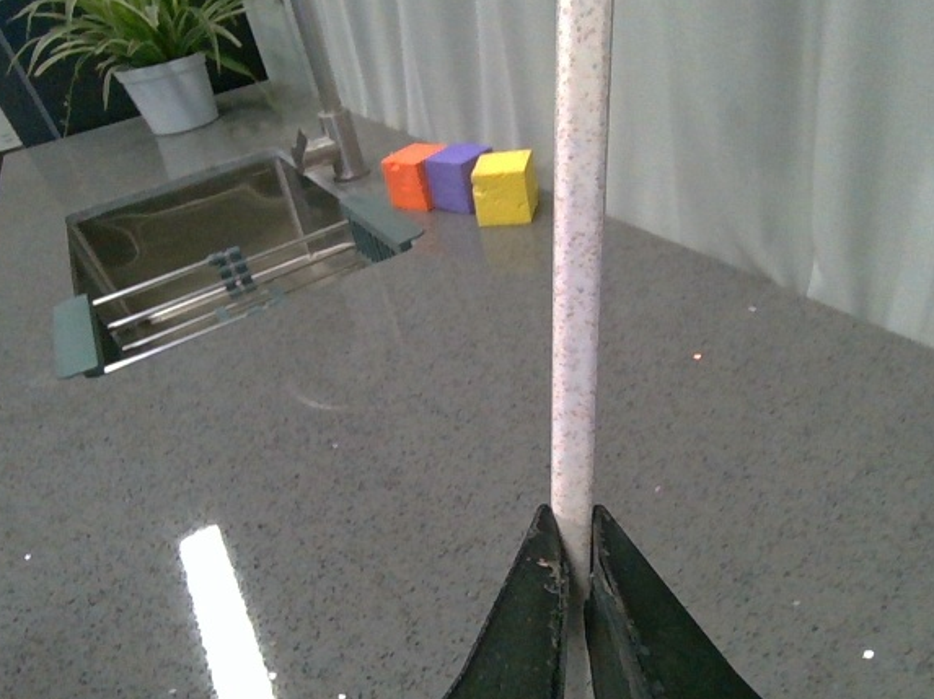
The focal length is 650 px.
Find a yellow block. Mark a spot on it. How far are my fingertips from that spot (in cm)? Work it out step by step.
Where the fingertips would meet: at (552, 525), depth ≈ 10.0 cm
Yellow block: at (506, 191), depth ≈ 70.8 cm
Ahead = object depth - fingertip depth = 70.8 - 10.0 = 60.8 cm
Right of the fingertips ≈ -0.2 cm
Down from the fingertips ≈ -22.8 cm
Total distance = sqrt(ahead^2 + right^2 + down^2) = sqrt(60.8^2 + (-0.2)^2 + (-22.8)^2) = 64.9 cm
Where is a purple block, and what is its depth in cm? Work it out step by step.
Position in the image: (452, 167)
Edges: (445, 210), (461, 143)
Span in the image = sqrt((461 - 445)^2 + (210 - 143)^2) = 69 px
Actual span ≈ 8.1 cm
Distance from the camera = focal length * actual span / span in the image = 650 * 8.1 / 69 = 76.3 cm
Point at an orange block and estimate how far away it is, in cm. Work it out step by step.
Position in the image: (405, 167)
Edges: (413, 144), (413, 209)
Span in the image = 209 - 144 = 65 px
Actual span ≈ 8.1 cm
Distance from the camera = focal length * actual span / span in the image = 650 * 8.1 / 65 = 81.0 cm
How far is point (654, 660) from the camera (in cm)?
6.8
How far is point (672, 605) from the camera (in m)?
0.077
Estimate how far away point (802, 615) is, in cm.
30.7
